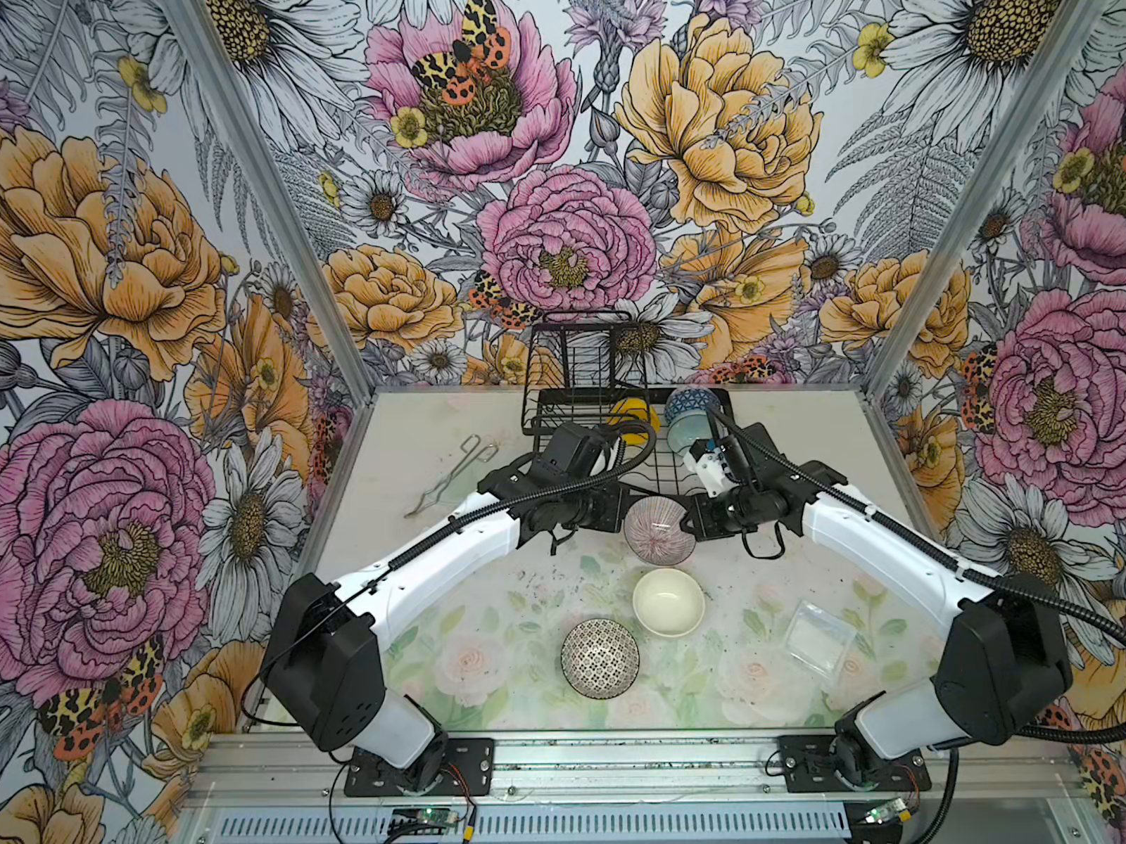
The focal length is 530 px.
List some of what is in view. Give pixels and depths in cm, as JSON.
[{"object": "dotted pattern bowl", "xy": [600, 650], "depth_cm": 84.7}, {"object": "clear plastic container", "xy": [815, 638], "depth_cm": 87.7}]
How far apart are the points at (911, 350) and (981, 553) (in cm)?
44.1
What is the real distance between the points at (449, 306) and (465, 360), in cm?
14.8
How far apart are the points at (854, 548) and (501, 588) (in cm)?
59.6
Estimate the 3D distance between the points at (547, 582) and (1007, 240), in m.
0.963
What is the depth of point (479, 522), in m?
0.535
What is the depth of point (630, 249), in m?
1.016
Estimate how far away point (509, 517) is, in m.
0.549
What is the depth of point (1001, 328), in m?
0.893
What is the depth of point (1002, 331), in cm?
88.9
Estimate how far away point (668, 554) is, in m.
0.844
